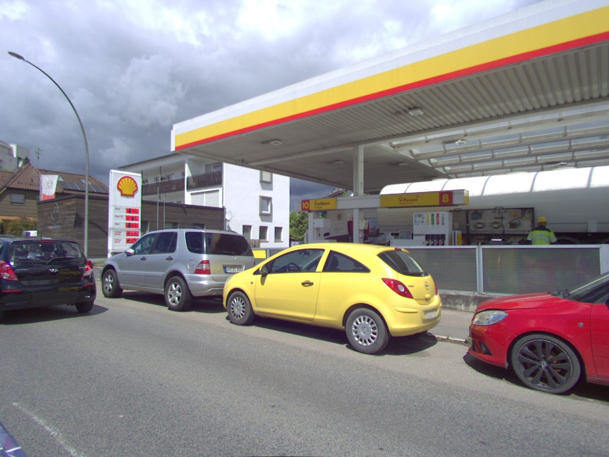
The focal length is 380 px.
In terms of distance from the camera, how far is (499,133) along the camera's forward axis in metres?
14.0

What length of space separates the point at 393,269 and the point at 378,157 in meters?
12.6

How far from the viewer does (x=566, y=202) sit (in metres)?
12.0

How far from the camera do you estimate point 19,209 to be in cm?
3723

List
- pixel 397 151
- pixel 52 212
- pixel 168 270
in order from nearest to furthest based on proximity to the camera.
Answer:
pixel 168 270 → pixel 397 151 → pixel 52 212

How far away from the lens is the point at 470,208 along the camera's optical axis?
13.6 meters

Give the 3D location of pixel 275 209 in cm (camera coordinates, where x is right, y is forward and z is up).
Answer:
(-270, 3500, 168)

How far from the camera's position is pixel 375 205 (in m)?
14.0

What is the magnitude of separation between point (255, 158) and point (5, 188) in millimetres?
34595

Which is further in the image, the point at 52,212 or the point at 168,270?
the point at 52,212

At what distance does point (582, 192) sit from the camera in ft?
38.5

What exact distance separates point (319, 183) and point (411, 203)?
1070 centimetres

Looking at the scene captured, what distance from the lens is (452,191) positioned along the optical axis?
12371 mm

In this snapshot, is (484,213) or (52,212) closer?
(484,213)

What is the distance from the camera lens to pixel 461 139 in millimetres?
14639

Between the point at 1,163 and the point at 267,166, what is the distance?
81875 mm

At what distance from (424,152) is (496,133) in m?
4.09

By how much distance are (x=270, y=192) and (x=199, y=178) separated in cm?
669

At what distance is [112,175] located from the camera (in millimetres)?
20163

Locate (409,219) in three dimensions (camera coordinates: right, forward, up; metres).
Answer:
(4.04, 14.92, 0.35)

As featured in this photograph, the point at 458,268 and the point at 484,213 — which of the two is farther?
the point at 484,213

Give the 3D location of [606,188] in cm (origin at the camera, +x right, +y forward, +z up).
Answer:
(868, 1145, 112)

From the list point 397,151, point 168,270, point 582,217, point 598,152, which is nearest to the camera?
point 168,270
